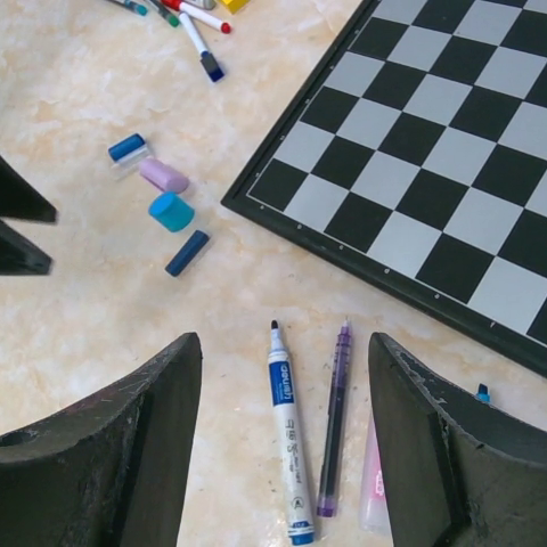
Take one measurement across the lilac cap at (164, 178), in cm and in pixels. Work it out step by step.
Physical size: about 4.4 cm
Opposite edges: (140, 162), (183, 190)
Size in pixels = sqrt((183 - 140)^2 + (190 - 162)^2) = 51 px
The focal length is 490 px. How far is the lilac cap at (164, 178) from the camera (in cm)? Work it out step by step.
Distance = focal length * physical size / size in pixels = 490 * 4.4 / 51 = 42.3 cm
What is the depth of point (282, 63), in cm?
43.6
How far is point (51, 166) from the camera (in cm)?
48.6
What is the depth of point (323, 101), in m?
0.379
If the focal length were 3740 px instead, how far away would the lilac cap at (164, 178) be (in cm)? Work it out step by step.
Distance = focal length * physical size / size in pixels = 3740 * 4.4 / 51 = 322.7 cm
